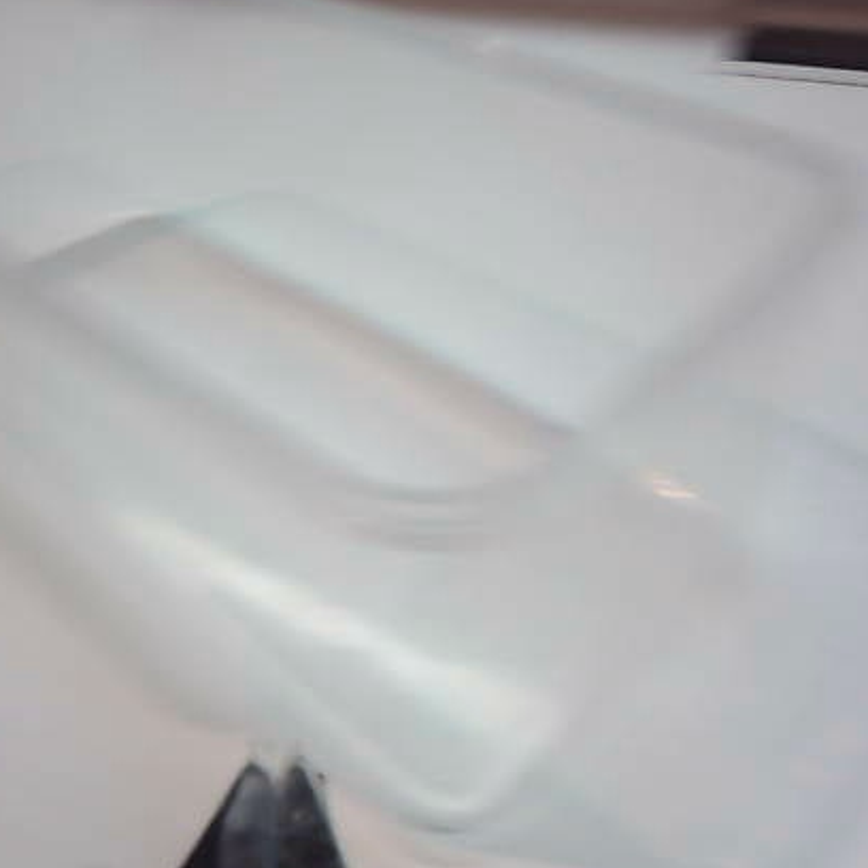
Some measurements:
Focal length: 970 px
fingertips to the box at pixel x=369, y=439, forward component along the gripper's pointing direction only in cm? Round it.
Answer:
18 centimeters forward.
Do I correct left or right to get aligned with the box at pixel x=369, y=439?
Answer:
Confirmed: right.
